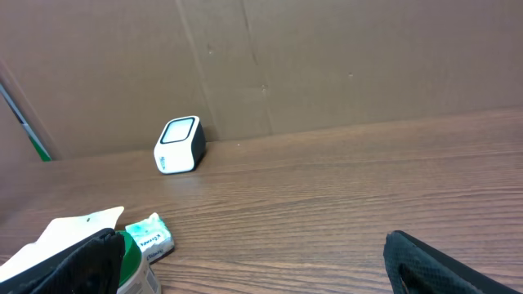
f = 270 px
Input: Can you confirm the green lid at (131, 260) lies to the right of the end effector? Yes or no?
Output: No
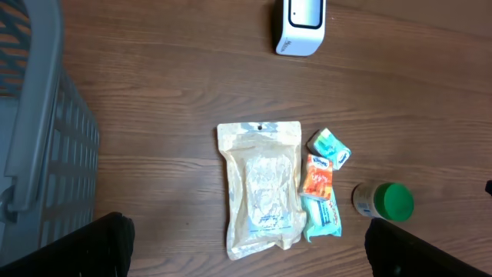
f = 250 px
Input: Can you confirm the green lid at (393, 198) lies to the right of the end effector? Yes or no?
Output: Yes
